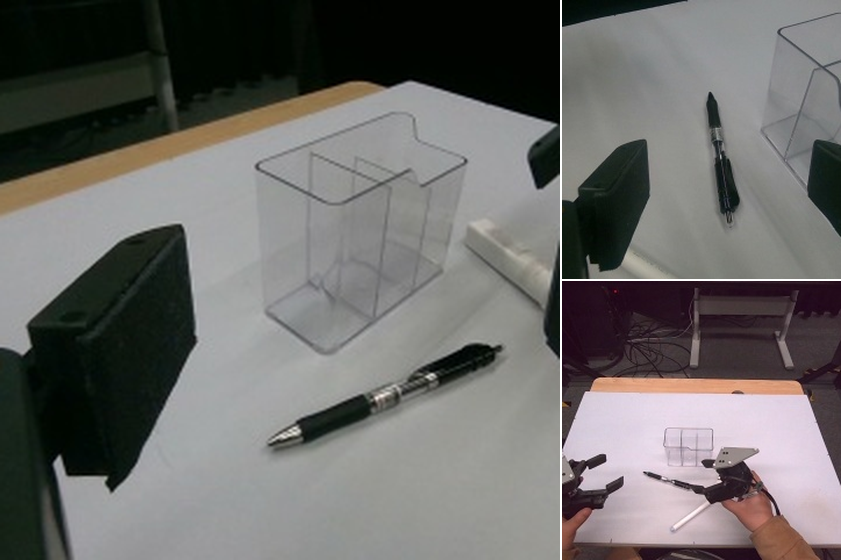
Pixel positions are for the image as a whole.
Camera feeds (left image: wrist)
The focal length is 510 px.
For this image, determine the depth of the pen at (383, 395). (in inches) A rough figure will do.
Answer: 10 in
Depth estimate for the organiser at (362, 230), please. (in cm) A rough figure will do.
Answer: 26 cm
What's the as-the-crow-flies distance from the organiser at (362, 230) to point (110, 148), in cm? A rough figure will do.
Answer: 207 cm
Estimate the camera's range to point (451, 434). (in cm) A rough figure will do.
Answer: 25 cm
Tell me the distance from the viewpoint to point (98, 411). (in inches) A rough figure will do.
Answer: 3 in
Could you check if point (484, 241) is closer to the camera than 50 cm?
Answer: yep
